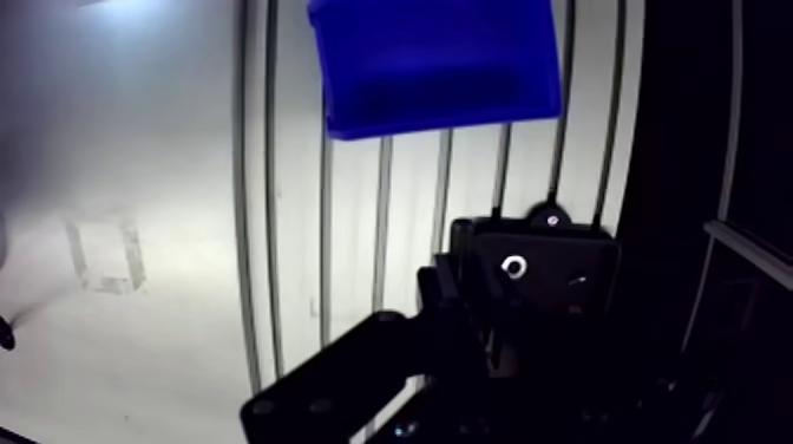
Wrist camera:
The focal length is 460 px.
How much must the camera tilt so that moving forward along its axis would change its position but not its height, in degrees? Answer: 70°
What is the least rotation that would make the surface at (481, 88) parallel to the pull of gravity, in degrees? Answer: 84°
